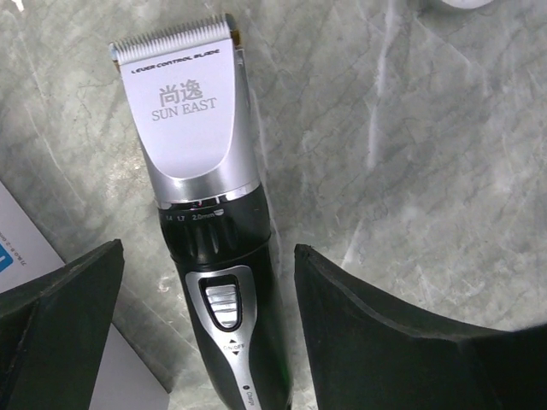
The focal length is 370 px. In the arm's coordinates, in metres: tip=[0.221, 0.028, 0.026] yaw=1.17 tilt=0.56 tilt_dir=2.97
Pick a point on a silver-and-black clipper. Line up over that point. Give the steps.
Silver-and-black clipper: pixel (179, 63)
Spot straight below the gripper: (206, 249)
Error right in the picture ≈ -0.006 m
Error up in the picture ≈ 0.070 m
Picture right, in the arm's axes = (cos(yaw), sin(yaw)) = (cos(1.17), sin(1.17)) = (0.390, 0.921)
Picture up, in the arm's axes = (-sin(yaw), cos(yaw)) = (-0.921, 0.390)
Move = error right × picture right + error up × picture up = -0.006 × (0.390, 0.921) + 0.070 × (-0.921, 0.390) = (-0.067, 0.022) m
Target = tip + move = (0.221, 0.028) + (-0.067, 0.022) = (0.154, 0.050) m
Distance to move = √((-0.067)² + 0.022²) = 0.071 m
Lined up already (within 0.02 m)? 0.071 ≥ 0.02, so no
